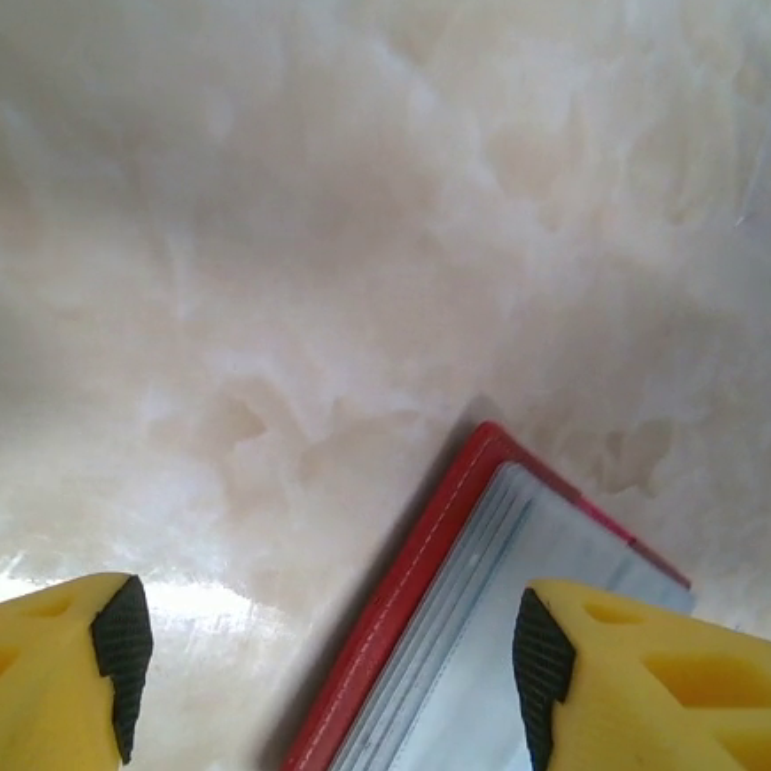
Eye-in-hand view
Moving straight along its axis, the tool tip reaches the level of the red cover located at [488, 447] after 7.4 cm.
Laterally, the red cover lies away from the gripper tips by 3.8 cm to the right.
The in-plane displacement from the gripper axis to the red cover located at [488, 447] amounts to 3.8 cm to the right and 2.3 cm down.
